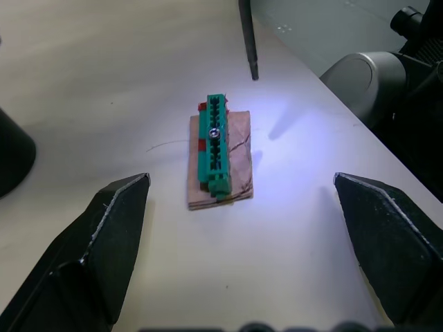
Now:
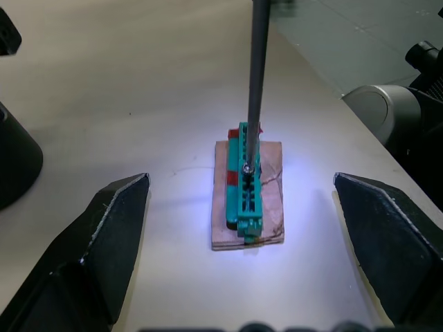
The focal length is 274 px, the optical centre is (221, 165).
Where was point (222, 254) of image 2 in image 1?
[197, 213]
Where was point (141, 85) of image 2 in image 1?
[121, 74]
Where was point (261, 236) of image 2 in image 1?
[232, 194]
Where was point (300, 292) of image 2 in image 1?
[267, 237]
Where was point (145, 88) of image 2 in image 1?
[124, 77]
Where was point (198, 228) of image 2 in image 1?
[175, 193]
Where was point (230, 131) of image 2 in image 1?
[200, 104]
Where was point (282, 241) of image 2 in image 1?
[251, 196]
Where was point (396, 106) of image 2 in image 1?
[381, 71]
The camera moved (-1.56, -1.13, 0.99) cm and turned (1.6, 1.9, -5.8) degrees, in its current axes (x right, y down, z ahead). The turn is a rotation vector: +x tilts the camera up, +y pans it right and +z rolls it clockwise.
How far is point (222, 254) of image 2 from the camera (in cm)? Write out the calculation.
Same point in image 1: (197, 213)
Lens distortion: small
Corrected for the turn = (197, 213) rotated by (-1.6, -1.9, 5.8) degrees = (183, 218)
Shift in x = 183 − 222 = -39 px
Pixels from centre = 183 − 221 = -38 px
Depth = (focal length × move right − pixels from centre × move ahead) ÷ shift = (274 × (-1.56) − (-38) × 0.99) ÷ (-39) = (-427.44 − (-37.62)) ÷ (-39) = -389.82 ÷ (-39) = 10.0 cm
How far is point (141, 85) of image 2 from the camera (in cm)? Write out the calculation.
Same point in image 1: (121, 74)
Lens distortion: small
Corrected for the turn = (121, 74) rotated by (-1.6, -1.9, 5.8) degrees = (121, 71)
Shift in x = 121 − 141 = -20 px
Pixels from centre = 121 − 221 = -100 px
Depth = (focal length × move right − pixels from centre × move ahead) ÷ shift = (274 × (-1.56) − (-100) × 0.99) ÷ (-20) = (-427.44 − (-99)) ÷ (-20) = -328.44 ÷ (-20) = 16.4 cm
